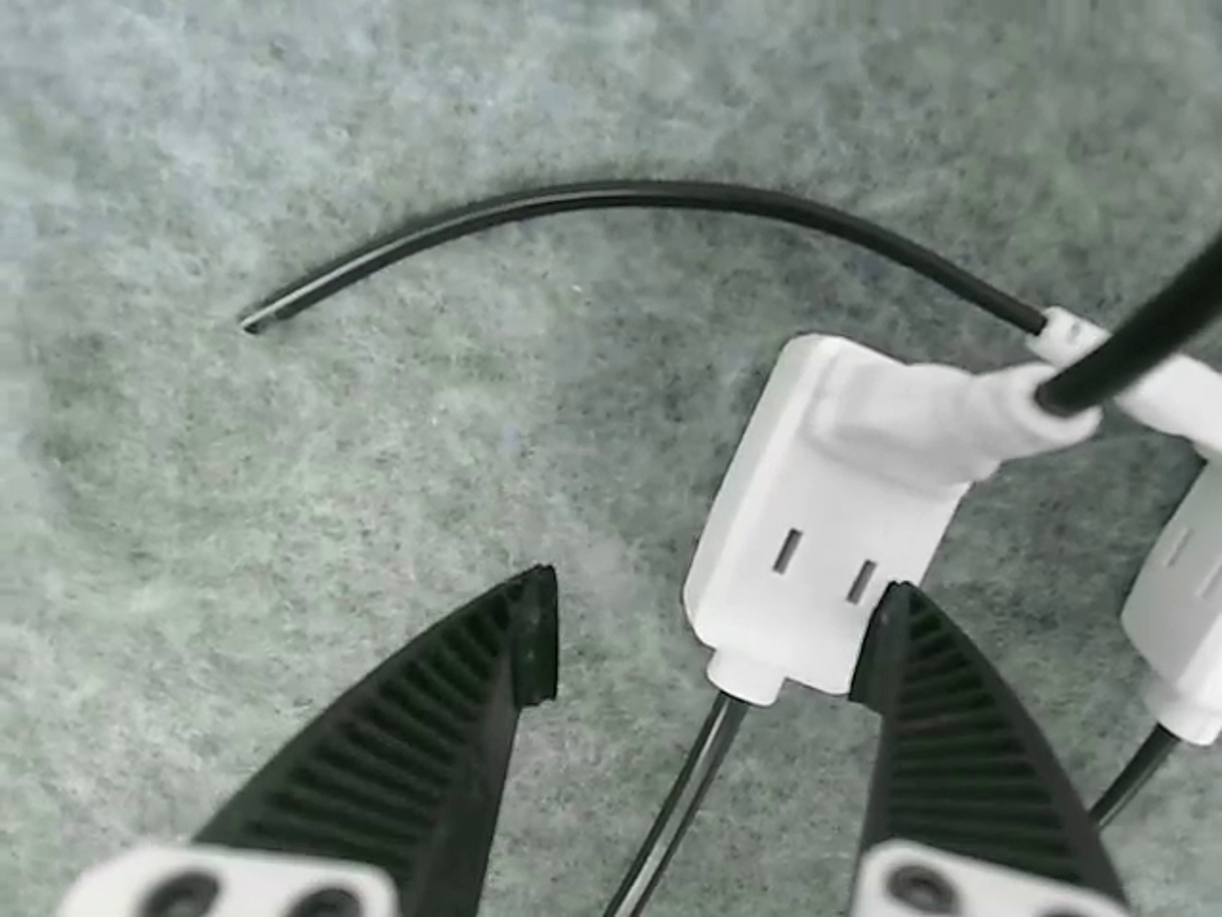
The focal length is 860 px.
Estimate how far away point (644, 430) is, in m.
0.143
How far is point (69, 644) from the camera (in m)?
0.153
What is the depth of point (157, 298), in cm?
13.8
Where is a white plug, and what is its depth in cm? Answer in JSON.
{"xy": [863, 447], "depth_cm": 11.5}
